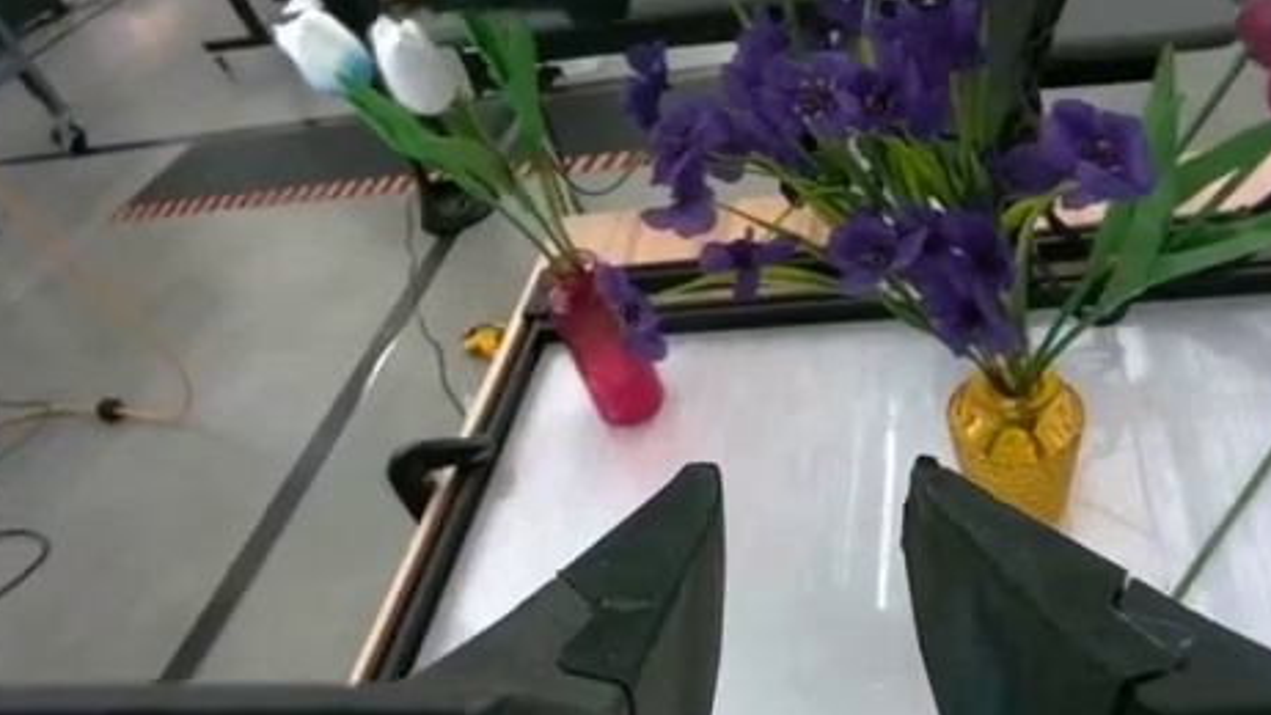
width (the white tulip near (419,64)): 0.031 m
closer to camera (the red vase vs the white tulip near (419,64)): The white tulip
